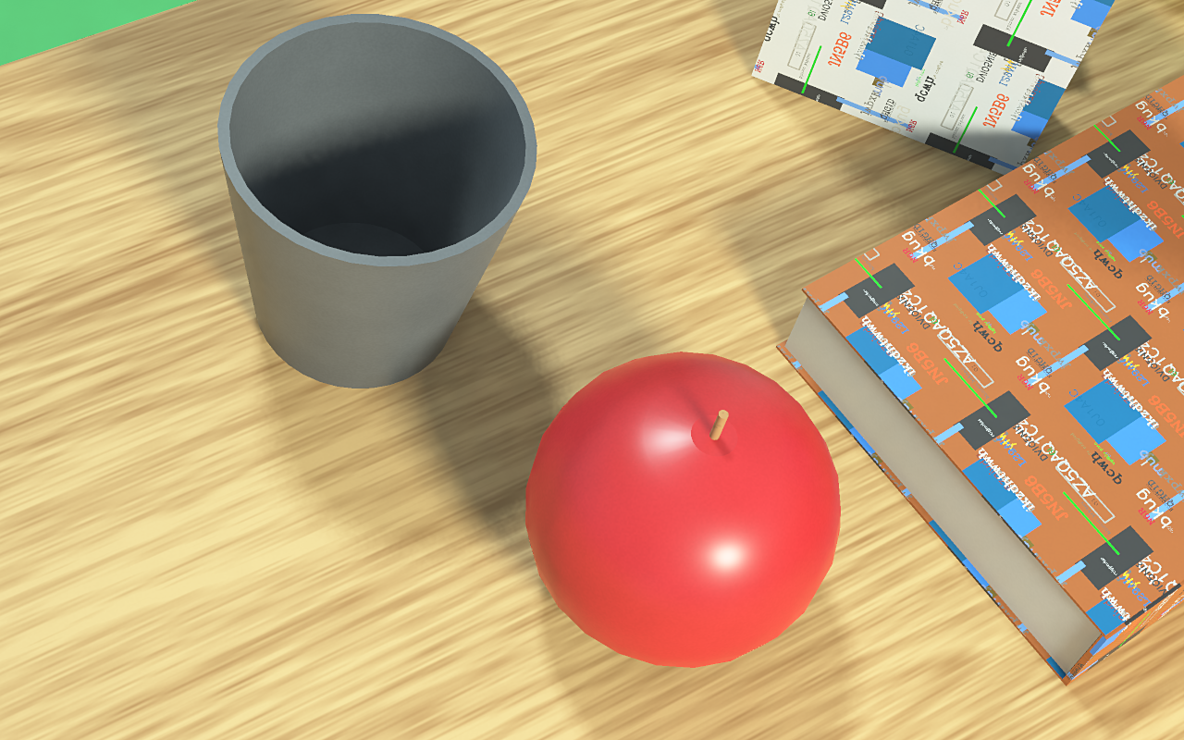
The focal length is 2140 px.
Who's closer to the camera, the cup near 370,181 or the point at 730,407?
the point at 730,407

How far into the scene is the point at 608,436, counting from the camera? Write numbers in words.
fifty-three centimetres

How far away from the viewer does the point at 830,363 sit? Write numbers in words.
sixty-two centimetres

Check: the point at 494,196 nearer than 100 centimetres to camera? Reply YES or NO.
YES

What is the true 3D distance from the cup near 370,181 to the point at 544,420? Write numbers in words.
nine centimetres

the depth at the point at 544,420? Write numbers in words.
sixty-one centimetres

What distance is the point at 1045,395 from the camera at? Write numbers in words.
sixty centimetres

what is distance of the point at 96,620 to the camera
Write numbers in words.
fifty-five centimetres

